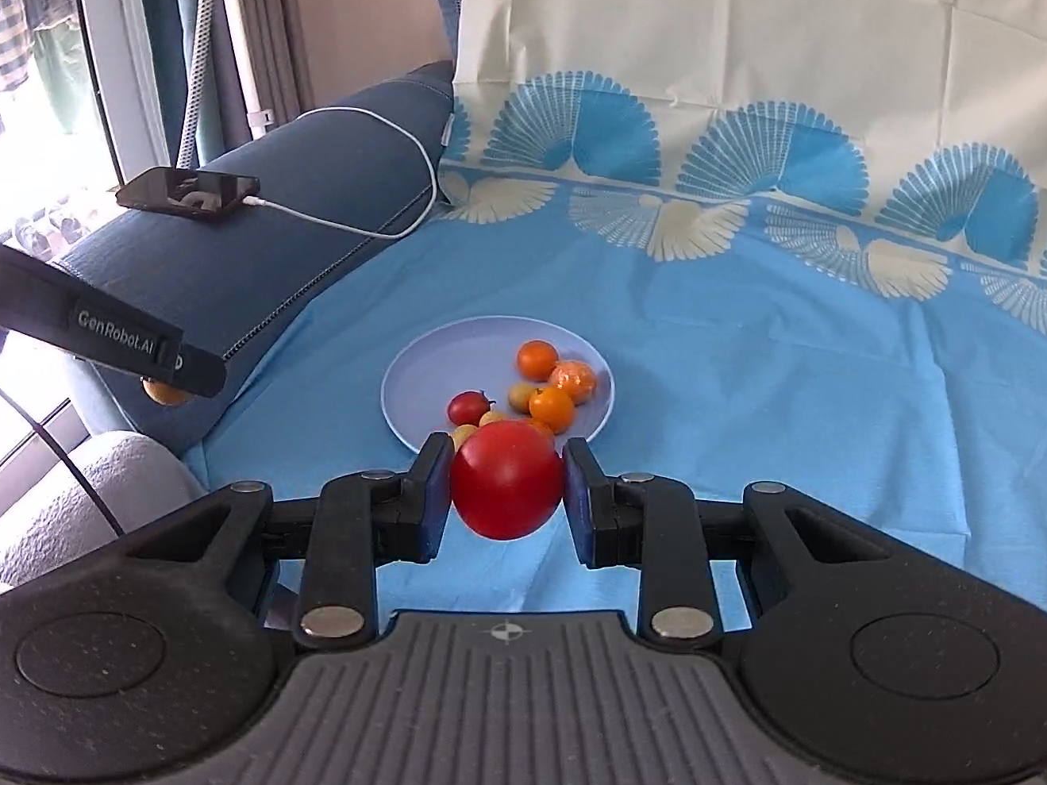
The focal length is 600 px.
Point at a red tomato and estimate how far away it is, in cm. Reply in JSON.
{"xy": [508, 475], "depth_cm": 12.0}
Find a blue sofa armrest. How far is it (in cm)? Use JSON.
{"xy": [230, 282], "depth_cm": 52.3}
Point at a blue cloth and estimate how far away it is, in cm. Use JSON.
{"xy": [993, 443], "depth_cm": 40.5}
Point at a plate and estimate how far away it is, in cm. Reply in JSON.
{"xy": [468, 353], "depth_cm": 56.4}
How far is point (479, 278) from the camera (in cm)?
68.8
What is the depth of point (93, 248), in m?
0.459
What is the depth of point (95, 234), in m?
0.486
